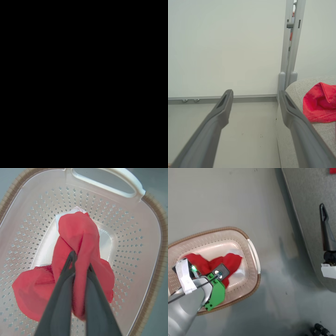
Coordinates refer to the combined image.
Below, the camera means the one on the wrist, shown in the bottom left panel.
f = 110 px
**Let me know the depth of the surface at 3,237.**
17.0 centimetres

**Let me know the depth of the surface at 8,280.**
20.0 centimetres

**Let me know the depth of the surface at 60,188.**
18.2 centimetres

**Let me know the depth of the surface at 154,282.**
16.4 centimetres

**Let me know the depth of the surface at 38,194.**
18.2 centimetres

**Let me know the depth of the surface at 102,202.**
19.6 centimetres

